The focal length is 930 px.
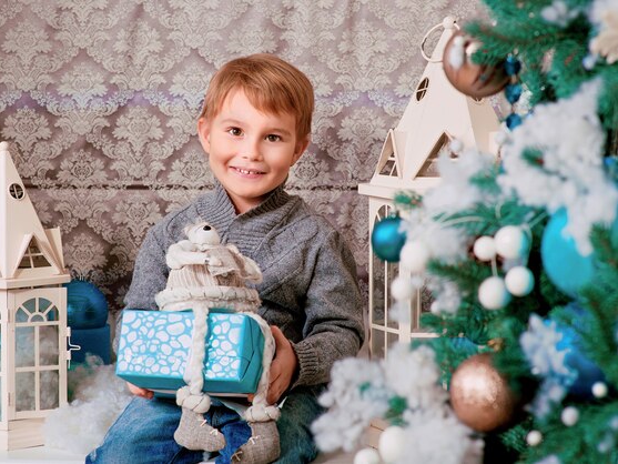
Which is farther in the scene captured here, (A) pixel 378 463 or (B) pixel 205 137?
(B) pixel 205 137

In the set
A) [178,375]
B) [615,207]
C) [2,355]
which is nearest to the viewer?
[615,207]

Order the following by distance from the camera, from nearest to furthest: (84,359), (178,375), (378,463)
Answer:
1. (378,463)
2. (178,375)
3. (84,359)

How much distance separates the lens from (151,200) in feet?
7.61

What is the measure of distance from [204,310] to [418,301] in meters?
0.59

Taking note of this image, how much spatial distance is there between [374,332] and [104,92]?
35.3 inches

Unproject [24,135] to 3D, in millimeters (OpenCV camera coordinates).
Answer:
(-700, -237, 2304)

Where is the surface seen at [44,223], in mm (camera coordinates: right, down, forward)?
(-656, -21, 2322)

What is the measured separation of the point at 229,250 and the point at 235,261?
2 cm

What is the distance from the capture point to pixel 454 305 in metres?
1.13

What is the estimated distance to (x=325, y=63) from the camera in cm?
229

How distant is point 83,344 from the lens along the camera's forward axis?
7.20 feet

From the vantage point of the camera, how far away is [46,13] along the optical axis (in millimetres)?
2295

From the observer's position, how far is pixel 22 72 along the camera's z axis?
2.30 meters

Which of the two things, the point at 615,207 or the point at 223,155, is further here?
the point at 223,155

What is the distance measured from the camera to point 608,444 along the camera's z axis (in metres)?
1.01

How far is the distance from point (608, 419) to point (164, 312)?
2.56ft

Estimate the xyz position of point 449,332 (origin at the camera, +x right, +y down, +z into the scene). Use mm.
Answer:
(188, 134, 1249)

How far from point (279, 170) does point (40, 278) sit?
530 millimetres

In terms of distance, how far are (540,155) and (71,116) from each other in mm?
1520

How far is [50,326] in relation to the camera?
77.0 inches

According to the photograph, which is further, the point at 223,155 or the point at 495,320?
the point at 223,155

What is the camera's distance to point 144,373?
155 centimetres
